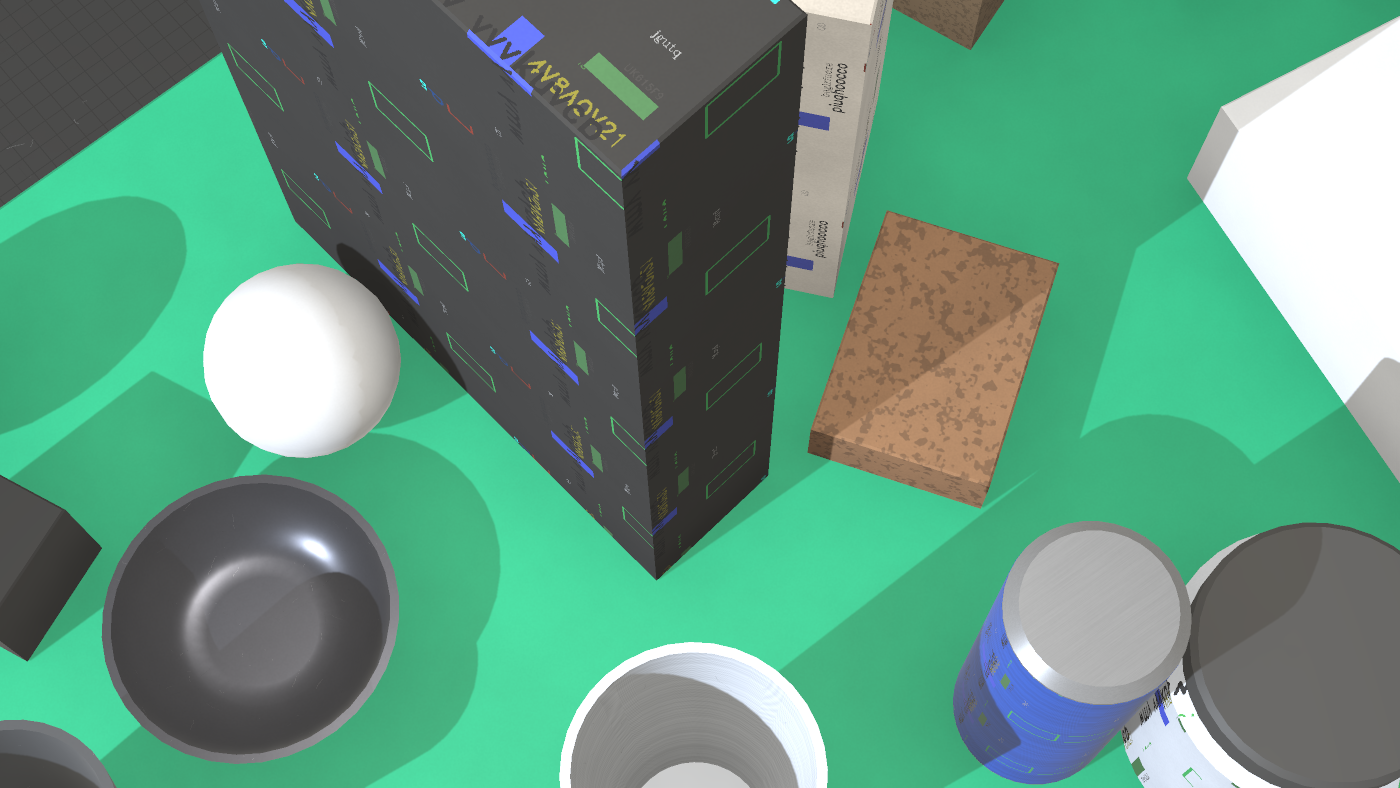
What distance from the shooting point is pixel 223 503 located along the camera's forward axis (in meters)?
0.71

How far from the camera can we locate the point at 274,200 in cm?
77.3

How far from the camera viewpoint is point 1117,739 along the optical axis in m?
0.70

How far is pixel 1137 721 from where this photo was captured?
670mm

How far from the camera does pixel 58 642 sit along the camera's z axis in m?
0.71

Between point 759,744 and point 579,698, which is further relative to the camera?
point 579,698

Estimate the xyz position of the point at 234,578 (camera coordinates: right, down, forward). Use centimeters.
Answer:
(-16.1, 6.4, 71.7)

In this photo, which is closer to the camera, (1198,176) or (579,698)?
(579,698)

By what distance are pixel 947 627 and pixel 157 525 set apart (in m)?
0.27

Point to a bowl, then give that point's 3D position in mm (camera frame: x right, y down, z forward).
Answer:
(250, 619), at (-154, 77, 712)

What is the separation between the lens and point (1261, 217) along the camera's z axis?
2.405 feet

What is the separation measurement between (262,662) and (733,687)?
18.2cm

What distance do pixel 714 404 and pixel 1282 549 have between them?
17.5 cm

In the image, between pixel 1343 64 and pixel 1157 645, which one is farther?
pixel 1343 64

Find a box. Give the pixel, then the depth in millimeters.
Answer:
(558, 218), 488 millimeters

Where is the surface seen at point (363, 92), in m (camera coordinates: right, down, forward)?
(-0.089, -0.080, 0.547)

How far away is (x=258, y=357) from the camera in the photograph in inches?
26.84

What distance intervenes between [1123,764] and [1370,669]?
0.12 metres

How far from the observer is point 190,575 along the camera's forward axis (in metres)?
0.71
